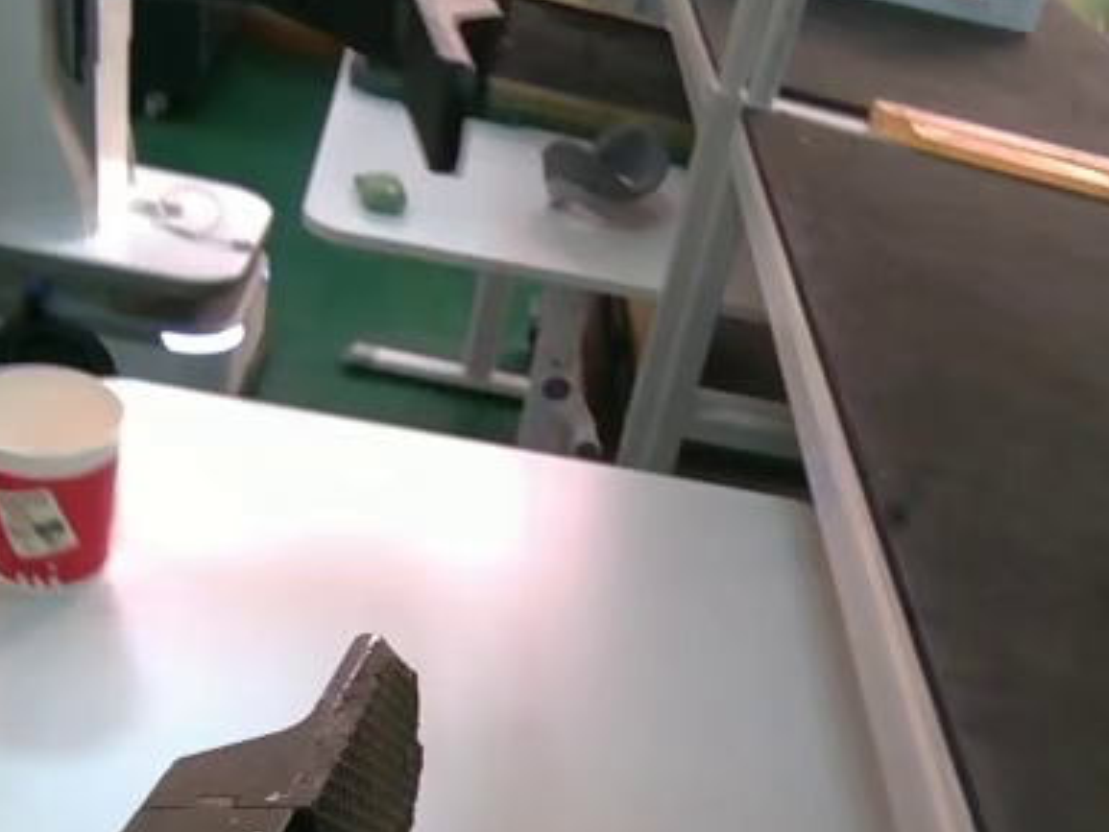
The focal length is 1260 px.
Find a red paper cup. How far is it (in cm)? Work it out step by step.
Position in the image: (44, 467)
Endpoints: (34, 367), (34, 582)
Apparent size = 582 − 367 = 215 px
Physical size ≈ 11.6 cm
Depth = focal length × physical size ÷ apparent size = 1260 × 11.6 ÷ 215 = 68.0 cm
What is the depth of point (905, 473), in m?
0.591
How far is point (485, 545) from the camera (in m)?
0.810
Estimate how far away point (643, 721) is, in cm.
71.9
